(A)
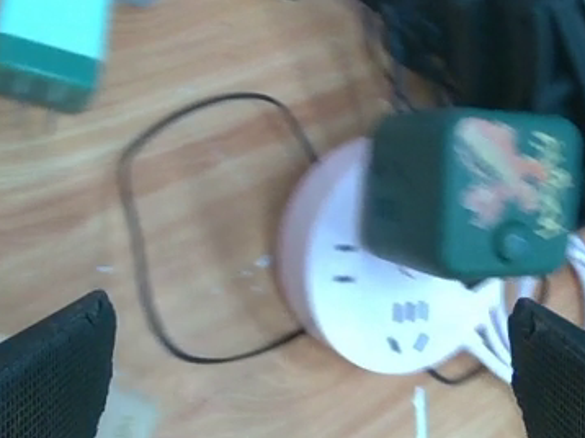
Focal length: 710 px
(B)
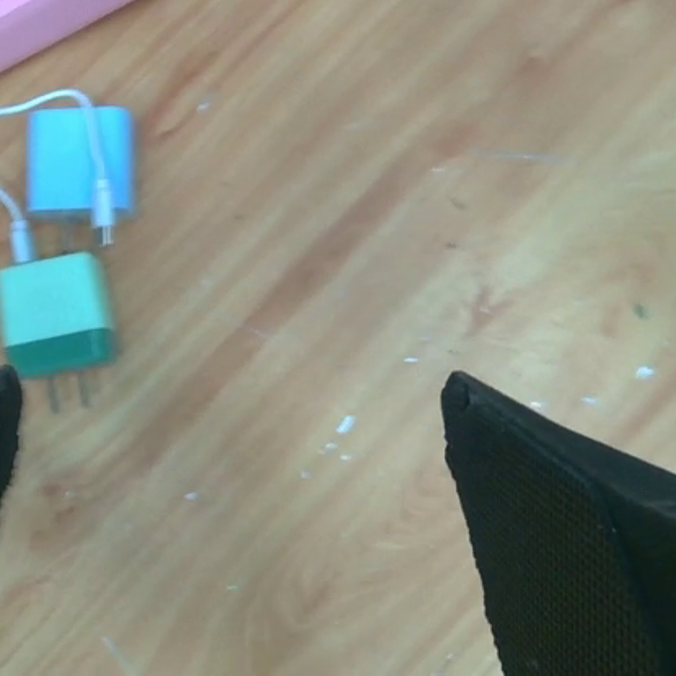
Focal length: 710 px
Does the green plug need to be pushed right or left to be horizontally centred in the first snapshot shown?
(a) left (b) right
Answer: a
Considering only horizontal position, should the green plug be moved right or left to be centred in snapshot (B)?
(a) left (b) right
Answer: b
